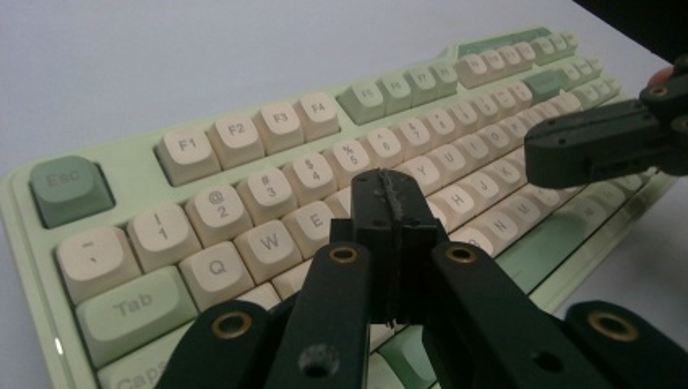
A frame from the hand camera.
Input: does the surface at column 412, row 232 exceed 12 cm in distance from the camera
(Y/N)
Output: N
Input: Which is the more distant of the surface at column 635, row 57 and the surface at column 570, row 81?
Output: the surface at column 635, row 57
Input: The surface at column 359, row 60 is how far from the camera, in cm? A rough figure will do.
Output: 25 cm
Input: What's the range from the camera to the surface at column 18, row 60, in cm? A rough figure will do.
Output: 18 cm
